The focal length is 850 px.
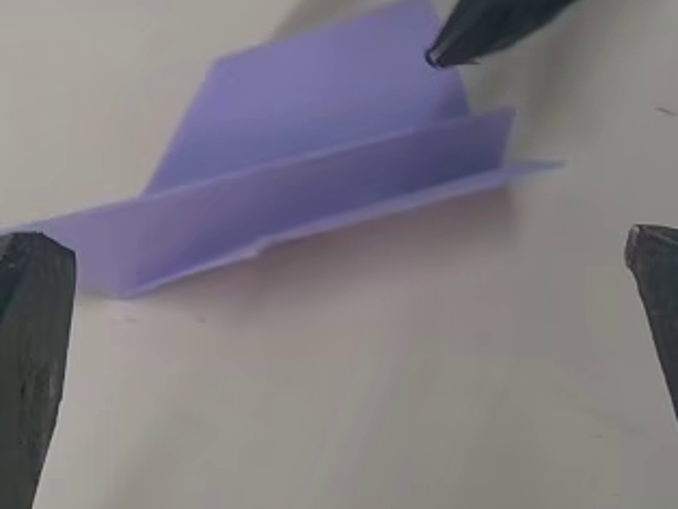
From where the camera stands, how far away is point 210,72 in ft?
0.886

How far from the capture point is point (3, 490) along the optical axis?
7.4 cm

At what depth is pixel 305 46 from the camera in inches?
10.79

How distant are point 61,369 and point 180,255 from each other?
11.7 centimetres

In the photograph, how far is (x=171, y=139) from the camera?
250 millimetres

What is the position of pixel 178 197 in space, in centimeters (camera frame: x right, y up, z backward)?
(-3.9, 1.4, -20.5)

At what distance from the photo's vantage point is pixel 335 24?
11.02 inches

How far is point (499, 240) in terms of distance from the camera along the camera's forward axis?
231 millimetres

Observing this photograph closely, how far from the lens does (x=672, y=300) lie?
9.6cm

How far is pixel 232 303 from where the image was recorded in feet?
0.726

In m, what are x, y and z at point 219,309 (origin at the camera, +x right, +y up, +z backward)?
(-0.031, -0.014, -0.221)

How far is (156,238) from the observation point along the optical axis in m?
0.210

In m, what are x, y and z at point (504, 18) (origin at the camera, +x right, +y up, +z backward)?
(0.034, 0.048, -0.173)
